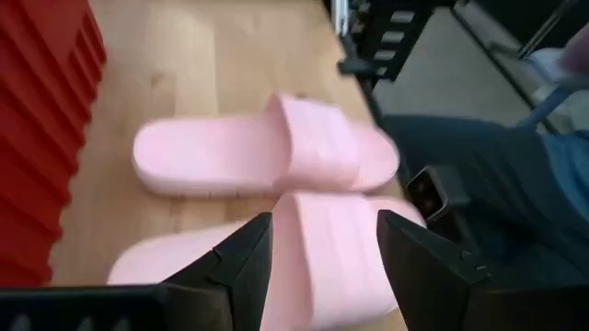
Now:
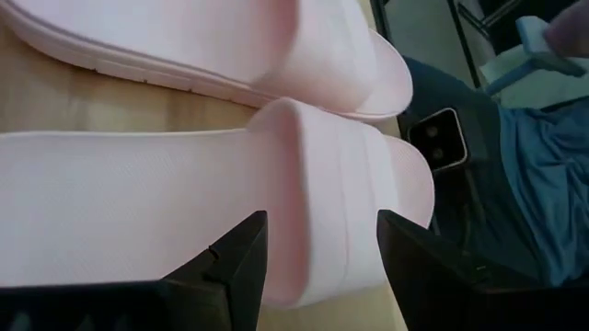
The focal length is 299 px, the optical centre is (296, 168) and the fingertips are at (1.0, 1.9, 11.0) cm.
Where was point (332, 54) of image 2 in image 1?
[320, 153]
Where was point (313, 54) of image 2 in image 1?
[306, 156]
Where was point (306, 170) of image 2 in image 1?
[305, 236]
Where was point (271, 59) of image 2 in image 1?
[280, 165]
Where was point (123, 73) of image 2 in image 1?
[197, 194]
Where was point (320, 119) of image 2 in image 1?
[314, 202]
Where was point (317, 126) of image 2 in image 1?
[312, 207]
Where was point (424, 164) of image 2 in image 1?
[415, 215]
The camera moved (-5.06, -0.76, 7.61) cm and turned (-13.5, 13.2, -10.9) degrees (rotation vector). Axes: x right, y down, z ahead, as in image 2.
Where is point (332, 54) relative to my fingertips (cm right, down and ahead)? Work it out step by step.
Match in image 1: (320, 153)
Lens distortion: small
Corrected for the turn = (320, 153) rotated by (13.5, -13.2, 10.9) degrees = (260, 78)
Disparity in x = 260 - 332 = -72 px
Pixels from centre = 260 - 296 = -36 px
Depth = (focal length × move right - pixels from centre × move ahead) / disparity = (299 × (-5.06) - (-36) × 7.61) / (-72) = (-1512.94 - (-273.96)) / (-72) = -1238.98 / (-72) = 17.2 cm
Right of the camera = (x - centre x) × depth / focal length = (332 - 296) × 17.2 / 299 = 2.1 cm
Down from the camera = (y - centre y) × depth / focal length = (54 - 168) × 17.2 / 299 = -6.6 cm
From the fingertips = (right, down, depth) - fingertips = (2.1, -6.6, 17.2) - (1.0, 1.9, 11.0) = (1.1, -8.5, 6.2) cm
Between the fingers? no
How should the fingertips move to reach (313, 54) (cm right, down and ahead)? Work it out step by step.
Match in image 1: (306, 156)
Lens distortion: small
Corrected for the turn = (306, 156) rotated by (13.5, -13.2, 10.9) degrees = (245, 78)
Disparity in x = 245 - 313 = -68 px
Pixels from centre = 245 - 296 = -51 px
Depth = (focal length × move right - pixels from centre × move ahead) / disparity = (299 × (-5.06) - (-51) × 7.61) / (-68) = (-1512.94 - (-388.11)) / (-68) = -1124.83 / (-68) = 16.5 cm
Right of the camera = (x - centre x) × depth / focal length = (313 - 296) × 16.5 / 299 = 0.9 cm
Down from the camera = (y - centre y) × depth / focal length = (54 - 168) × 16.5 / 299 = -6.3 cm
From the fingertips = (right, down, depth) - fingertips = (0.9, -6.3, 16.5) - (1.0, 1.9, 11.0) = (-0.1, -8.2, 5.5) cm
Between the fingers? no
